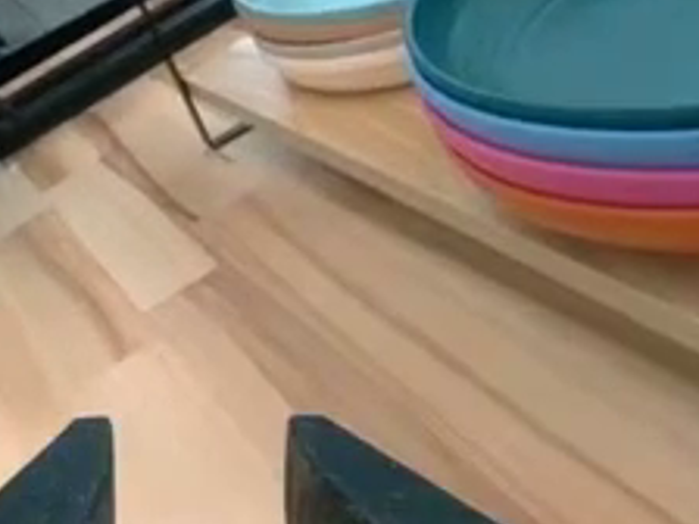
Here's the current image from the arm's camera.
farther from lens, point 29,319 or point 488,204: Point 29,319
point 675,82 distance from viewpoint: 0.303 m
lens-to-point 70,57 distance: 0.778 m
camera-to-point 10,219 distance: 0.593 m
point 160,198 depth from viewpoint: 0.540 m
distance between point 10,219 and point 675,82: 0.412 m
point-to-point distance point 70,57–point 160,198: 0.294 m
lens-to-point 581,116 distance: 0.240 m
